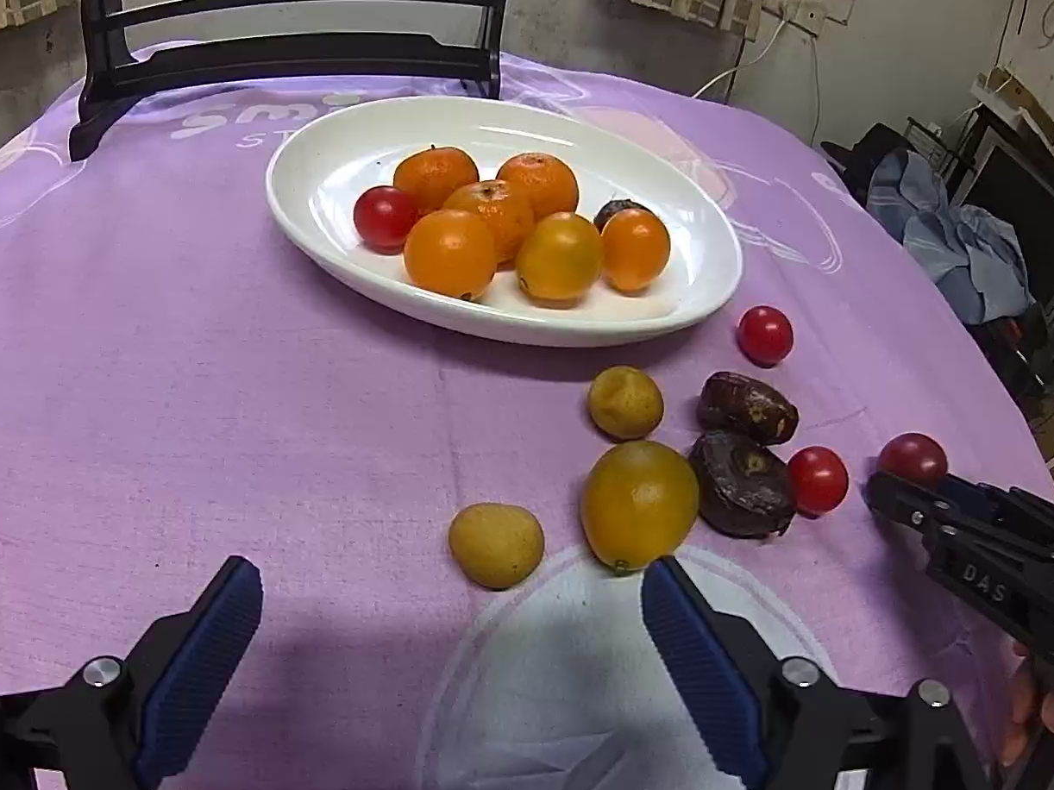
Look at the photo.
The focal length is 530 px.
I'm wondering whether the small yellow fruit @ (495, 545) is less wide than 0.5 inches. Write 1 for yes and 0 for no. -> 0
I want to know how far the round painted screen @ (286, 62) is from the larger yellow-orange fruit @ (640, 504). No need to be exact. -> 17 inches
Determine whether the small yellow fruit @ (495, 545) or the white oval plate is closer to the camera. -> The small yellow fruit, I think.
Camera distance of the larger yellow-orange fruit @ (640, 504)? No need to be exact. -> It's 6 inches away.
